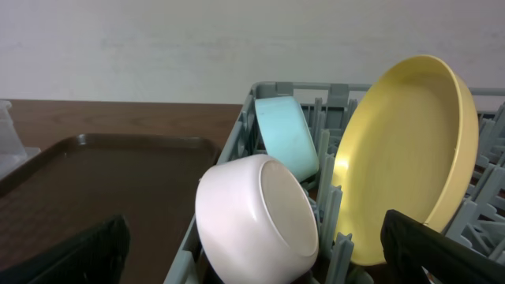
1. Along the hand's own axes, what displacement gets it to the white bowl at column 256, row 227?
Right 0.2 inches, down 1.9 inches, forward 2.2 inches.
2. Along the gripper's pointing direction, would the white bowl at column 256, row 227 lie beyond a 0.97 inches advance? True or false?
True.
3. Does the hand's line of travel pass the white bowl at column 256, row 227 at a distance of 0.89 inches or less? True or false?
False.
